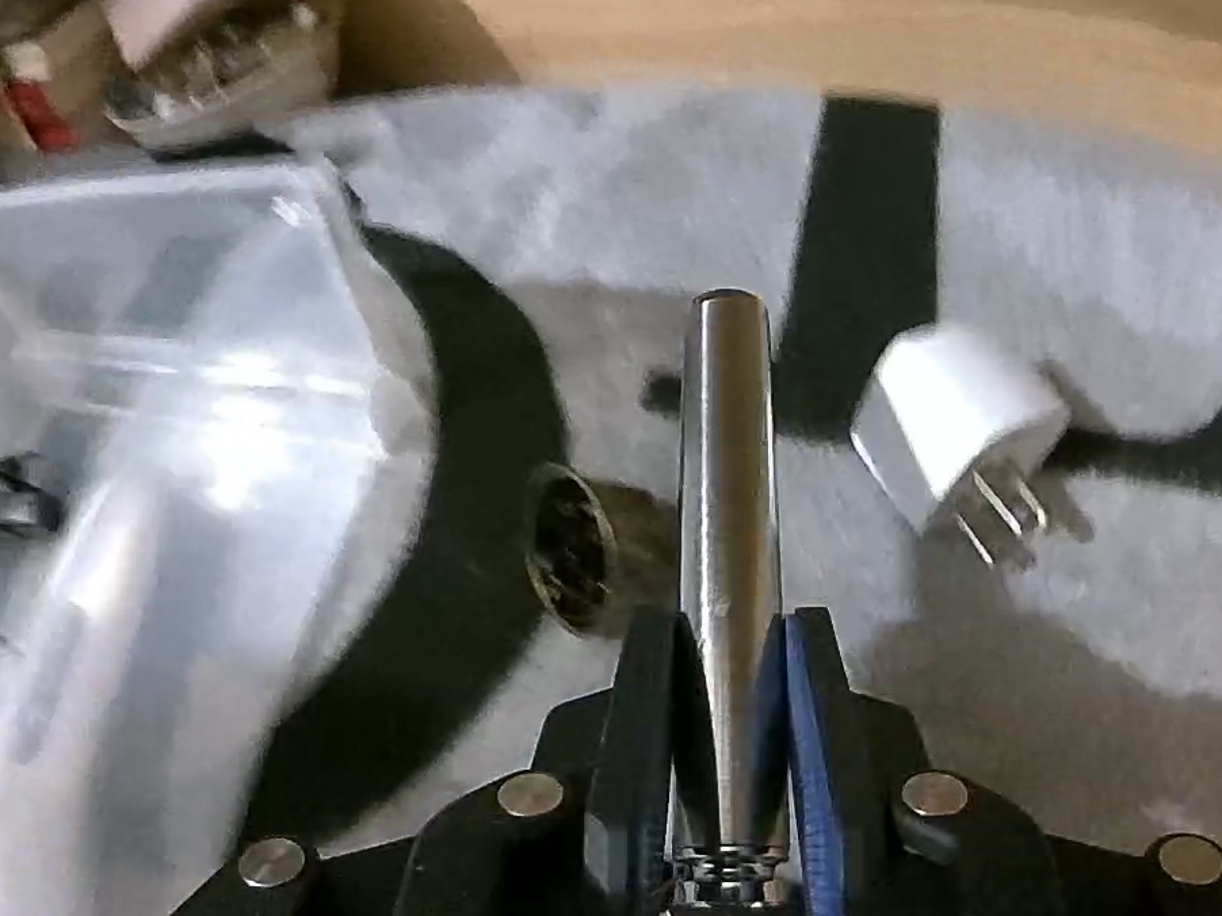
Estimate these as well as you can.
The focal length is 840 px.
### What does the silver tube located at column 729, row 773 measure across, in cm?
1.4 centimetres

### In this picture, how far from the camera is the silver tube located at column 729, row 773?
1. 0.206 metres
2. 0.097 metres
2. 0.097 metres

